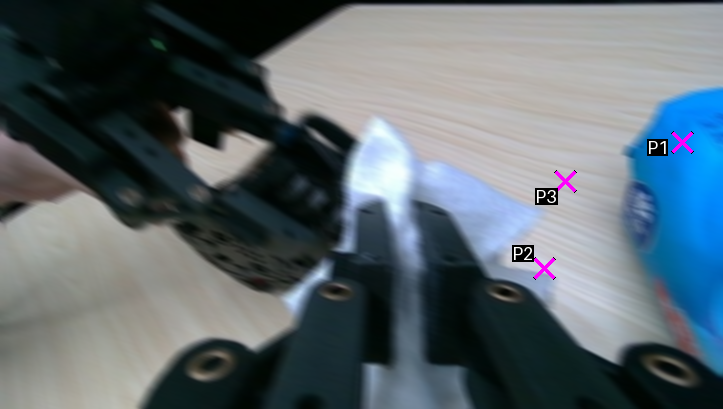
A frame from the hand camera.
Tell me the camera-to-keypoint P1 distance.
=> 149mm
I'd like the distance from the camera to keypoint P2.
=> 196mm
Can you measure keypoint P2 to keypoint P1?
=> 82mm
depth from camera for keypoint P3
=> 233mm
